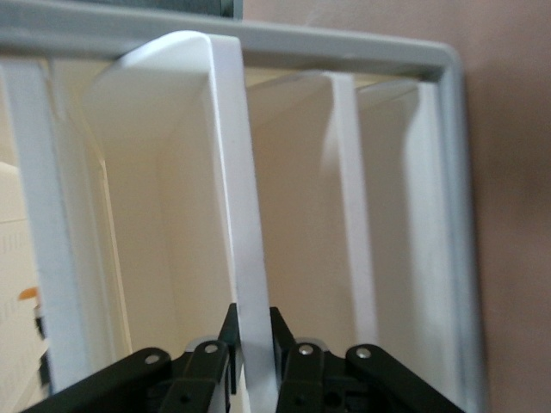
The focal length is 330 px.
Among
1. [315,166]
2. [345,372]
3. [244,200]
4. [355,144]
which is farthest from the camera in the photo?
[315,166]

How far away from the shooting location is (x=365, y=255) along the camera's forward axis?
17.2cm

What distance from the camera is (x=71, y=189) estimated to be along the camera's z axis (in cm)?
13.1

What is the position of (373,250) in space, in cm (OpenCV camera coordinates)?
(7.3, 3.1, 25.5)

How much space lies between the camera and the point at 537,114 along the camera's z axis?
0.556 ft

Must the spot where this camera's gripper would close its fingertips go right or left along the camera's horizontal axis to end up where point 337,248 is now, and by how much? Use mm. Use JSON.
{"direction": "right", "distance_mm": 43}

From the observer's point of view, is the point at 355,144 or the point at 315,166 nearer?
the point at 355,144

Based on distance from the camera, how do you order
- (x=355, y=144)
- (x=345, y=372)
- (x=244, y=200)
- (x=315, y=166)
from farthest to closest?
1. (x=315, y=166)
2. (x=355, y=144)
3. (x=244, y=200)
4. (x=345, y=372)

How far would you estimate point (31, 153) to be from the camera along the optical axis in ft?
0.386

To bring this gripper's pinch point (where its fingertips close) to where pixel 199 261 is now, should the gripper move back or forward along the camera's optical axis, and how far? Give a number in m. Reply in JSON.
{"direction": "forward", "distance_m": 0.074}

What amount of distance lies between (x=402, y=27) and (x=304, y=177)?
14.1 cm

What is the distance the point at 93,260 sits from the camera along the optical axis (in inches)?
5.66

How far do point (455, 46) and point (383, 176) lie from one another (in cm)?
9.1

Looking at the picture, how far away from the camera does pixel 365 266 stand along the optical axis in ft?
0.566

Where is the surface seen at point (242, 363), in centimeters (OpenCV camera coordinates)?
(-1.4, 6.0, 13.0)

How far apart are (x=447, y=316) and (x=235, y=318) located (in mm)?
141

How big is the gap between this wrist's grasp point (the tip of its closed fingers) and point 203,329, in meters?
0.117

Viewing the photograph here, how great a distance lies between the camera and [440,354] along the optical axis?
0.689 ft

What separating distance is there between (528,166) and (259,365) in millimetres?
170

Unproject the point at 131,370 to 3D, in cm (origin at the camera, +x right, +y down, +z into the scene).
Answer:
(-4.6, 5.0, 10.4)

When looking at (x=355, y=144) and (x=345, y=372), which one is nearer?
(x=345, y=372)

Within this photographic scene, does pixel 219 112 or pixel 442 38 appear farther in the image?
pixel 442 38

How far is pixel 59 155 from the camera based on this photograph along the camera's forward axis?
124 millimetres

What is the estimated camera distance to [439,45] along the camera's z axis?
0.190 meters

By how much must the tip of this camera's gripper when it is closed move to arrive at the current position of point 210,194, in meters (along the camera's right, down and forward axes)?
(-0.025, -0.070, 0.012)

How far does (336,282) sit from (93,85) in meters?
0.154

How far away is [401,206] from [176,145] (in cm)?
16.3
